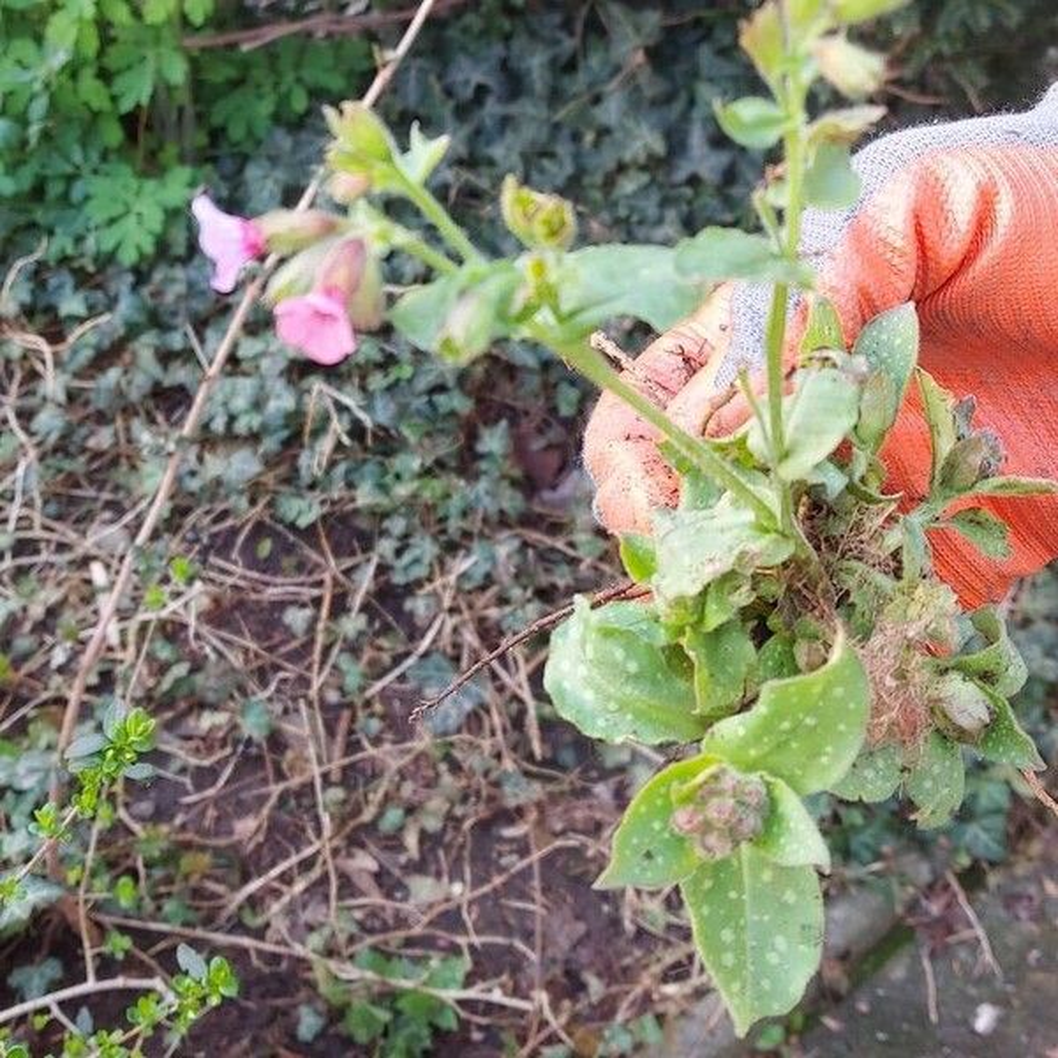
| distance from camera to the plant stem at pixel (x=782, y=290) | 47.4 centimeters. |
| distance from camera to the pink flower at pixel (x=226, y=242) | 49.0 centimeters. |
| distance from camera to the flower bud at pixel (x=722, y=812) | 51.0 centimeters. |
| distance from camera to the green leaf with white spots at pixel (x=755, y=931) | 52.4 centimeters. |
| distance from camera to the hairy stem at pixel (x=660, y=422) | 49.5 centimeters. |
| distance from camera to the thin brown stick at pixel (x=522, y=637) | 62.6 centimeters. |
